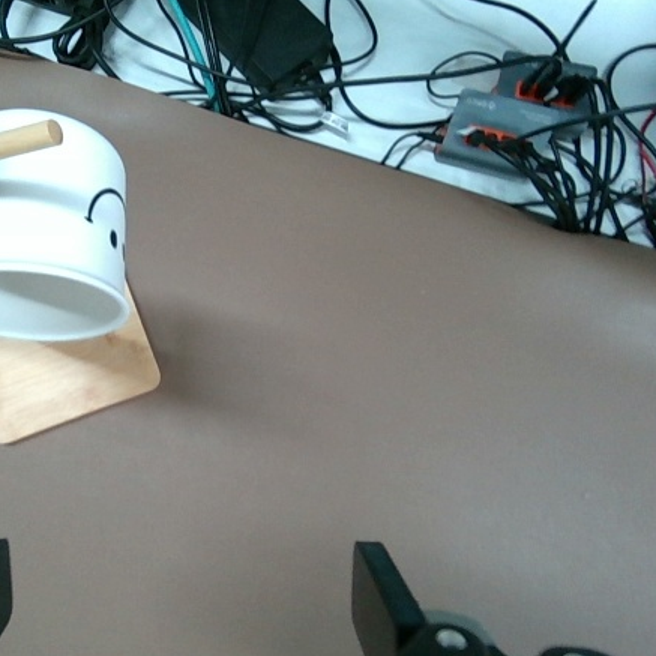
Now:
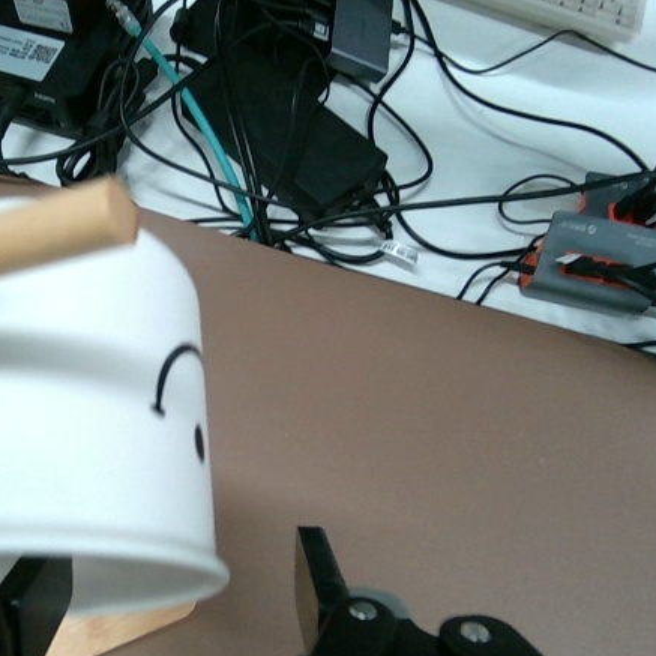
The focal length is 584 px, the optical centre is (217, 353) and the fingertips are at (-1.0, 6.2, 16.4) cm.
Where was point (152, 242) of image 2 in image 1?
[89, 135]
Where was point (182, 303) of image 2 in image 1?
[108, 167]
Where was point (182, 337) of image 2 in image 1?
[106, 185]
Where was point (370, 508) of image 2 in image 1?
[287, 321]
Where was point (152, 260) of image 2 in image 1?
[88, 146]
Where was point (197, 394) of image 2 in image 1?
[115, 216]
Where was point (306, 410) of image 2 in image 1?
[246, 249]
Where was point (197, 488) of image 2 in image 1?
[109, 261]
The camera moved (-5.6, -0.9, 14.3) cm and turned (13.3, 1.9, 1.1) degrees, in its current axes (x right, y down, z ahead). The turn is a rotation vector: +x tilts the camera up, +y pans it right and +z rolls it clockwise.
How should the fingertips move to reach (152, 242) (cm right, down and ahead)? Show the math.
In image 1: (89, 135)
Lens distortion: too large to triangulate
Estimated depth ≈ 14.9 cm
Right of the camera = (x − centre x) × depth ÷ focal length = (152 − 217) × 14.9 ÷ 584 = -1.7 cm
Down from the camera = (y − centre y) × depth ÷ focal length = (242 − 353) × 14.9 ÷ 584 = -2.8 cm
Offset = (right, down, depth) − fingertips = (-1.7, -2.8, 14.9) − (-1.0, 6.2, 16.4) = (-0.7, -9.0, -1.5) cm
Would closing now pinch that exact spot? no
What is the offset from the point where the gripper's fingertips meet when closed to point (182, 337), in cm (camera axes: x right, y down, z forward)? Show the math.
In image 1: (106, 185)
Lens distortion: small
Without the rotation = (106, 185) rotated by (-13.3, -1.9, -1.1) degrees = (88, 327)
Disparity in x = 88 − 182 = -94 px
Pixels from centre = 88 − 217 = -129 px
Depth = (focal length × move right − pixels from centre × move ahead) ÷ disparity = (584 × (-5.6) − (-129) × 14.3) ÷ (-94) = (-3270.4 − (-1844.7)) ÷ (-94) = -1425.7 ÷ (-94) = 15.2 cm
Right of the camera = (x − centre x) × depth ÷ focal length = (182 − 217) × 15.2 ÷ 584 = -0.9 cm
Down from the camera = (y − centre y) × depth ÷ focal length = (337 − 353) × 15.2 ÷ 584 = -0.4 cm
Offset = (right, down, depth) − fingertips = (-0.9, -0.4, 15.2) − (-1.0, 6.2, 16.4) = (0.1, -6.6, -1.2) cm
Would closing now pinch that exact spot? no
